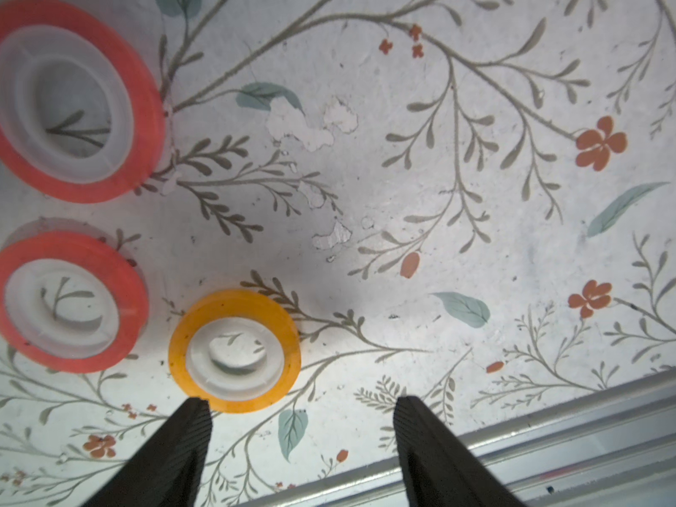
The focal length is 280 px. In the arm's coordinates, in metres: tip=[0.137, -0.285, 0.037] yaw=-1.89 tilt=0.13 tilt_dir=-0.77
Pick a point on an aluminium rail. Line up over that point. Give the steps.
Aluminium rail: pixel (581, 416)
Where the gripper would land: (305, 349)
Offset right in the image ≈ 0.149 m
Offset up in the image ≈ -0.052 m
Image right, in the arm's axes = (cos(yaw), sin(yaw)) = (cos(-1.89), sin(-1.89)) = (-0.314, -0.949)
Image up, in the arm's axes = (-sin(yaw), cos(yaw)) = (0.949, -0.314)
Move = offset right × image right + offset up × image up = 0.149 × (-0.314, -0.949) + (-0.052) × (0.949, -0.314) = (-0.096, -0.125) m
Goal = tip + move = (0.137, -0.285) + (-0.096, -0.125) = (0.041, -0.410) m
Length of the move = √((-0.096)² + (-0.125)²) = 0.158 m
Lined up before moving (within 0.02 m)? 0.158 ≥ 0.02, so no
